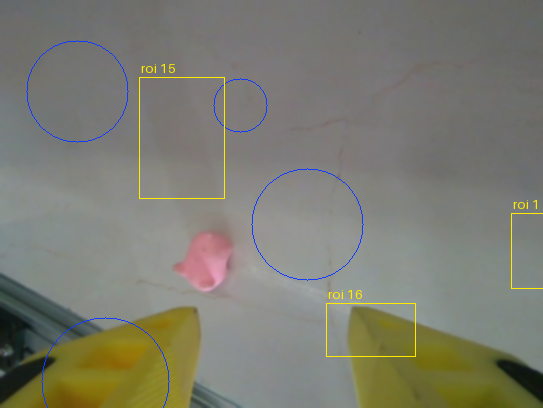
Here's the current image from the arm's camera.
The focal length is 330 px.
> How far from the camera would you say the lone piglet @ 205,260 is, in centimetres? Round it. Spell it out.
twenty-three centimetres
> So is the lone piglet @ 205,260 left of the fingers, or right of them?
left
